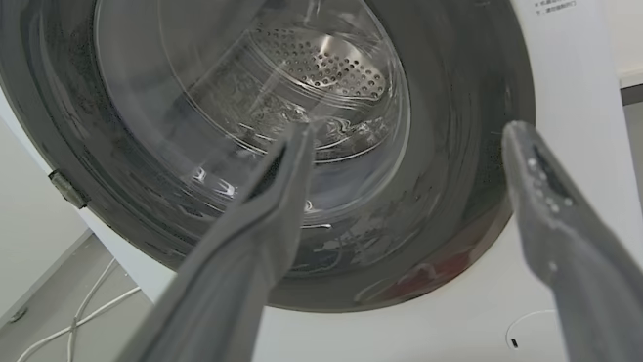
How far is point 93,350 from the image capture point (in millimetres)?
1183

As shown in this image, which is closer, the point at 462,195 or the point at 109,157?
the point at 462,195

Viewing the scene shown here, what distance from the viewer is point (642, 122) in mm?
884

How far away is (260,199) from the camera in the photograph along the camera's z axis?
0.100m

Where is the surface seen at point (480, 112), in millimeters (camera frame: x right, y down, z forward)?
(119, -51, 351)

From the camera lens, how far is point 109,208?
58.0 cm

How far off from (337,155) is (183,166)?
0.556 ft

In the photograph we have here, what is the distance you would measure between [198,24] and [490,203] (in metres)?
0.324

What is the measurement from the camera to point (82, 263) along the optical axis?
1562mm

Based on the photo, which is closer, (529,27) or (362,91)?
(529,27)

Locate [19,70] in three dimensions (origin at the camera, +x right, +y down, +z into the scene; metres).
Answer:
(-0.282, -0.105, 0.488)

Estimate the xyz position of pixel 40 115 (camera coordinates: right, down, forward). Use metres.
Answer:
(-0.276, -0.067, 0.519)

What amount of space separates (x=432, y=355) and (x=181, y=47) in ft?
1.593

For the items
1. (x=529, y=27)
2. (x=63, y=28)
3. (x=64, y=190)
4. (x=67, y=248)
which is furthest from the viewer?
(x=67, y=248)

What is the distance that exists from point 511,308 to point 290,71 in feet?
1.195

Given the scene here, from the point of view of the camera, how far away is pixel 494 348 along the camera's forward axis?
60.9cm

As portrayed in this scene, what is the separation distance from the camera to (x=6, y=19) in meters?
0.455

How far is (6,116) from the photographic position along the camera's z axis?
0.580m

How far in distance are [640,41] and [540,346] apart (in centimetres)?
65.9

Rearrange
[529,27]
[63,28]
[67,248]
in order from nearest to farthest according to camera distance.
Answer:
[529,27], [63,28], [67,248]

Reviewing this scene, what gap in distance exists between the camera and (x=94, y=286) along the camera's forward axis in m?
1.406

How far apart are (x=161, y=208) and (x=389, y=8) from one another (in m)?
0.355

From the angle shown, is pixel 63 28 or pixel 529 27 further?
pixel 63 28
